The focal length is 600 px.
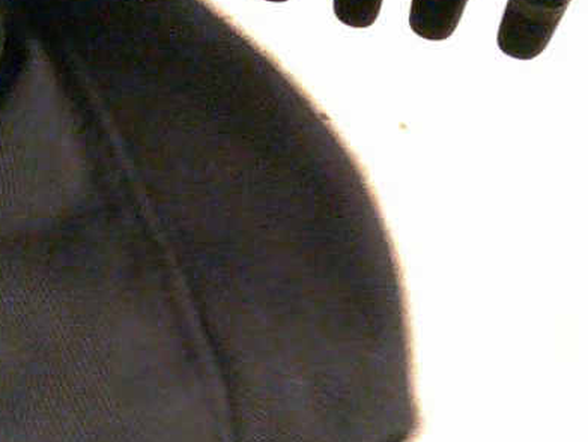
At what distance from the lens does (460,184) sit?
593 millimetres

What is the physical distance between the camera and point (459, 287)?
0.609m

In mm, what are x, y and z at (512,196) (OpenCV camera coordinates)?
(213, -24, 598)

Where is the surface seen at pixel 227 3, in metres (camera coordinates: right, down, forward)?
(-0.062, -0.203, 0.555)

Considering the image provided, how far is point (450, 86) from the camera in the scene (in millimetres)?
579

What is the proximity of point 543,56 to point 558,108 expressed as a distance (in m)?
0.052

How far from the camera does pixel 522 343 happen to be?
621mm

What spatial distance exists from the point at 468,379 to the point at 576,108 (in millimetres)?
288

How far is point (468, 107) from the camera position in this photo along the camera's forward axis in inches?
22.94

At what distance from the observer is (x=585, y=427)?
63.9 centimetres

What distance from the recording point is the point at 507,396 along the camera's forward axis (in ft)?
2.065

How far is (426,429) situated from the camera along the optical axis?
0.628m

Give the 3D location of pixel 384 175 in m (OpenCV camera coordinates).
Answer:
(0.087, -0.044, 0.588)

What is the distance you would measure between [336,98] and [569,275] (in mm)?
294

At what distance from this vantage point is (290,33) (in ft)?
1.846

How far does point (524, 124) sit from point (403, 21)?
0.152 m

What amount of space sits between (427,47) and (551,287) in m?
0.270

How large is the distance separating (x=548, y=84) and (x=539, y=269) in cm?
18.0
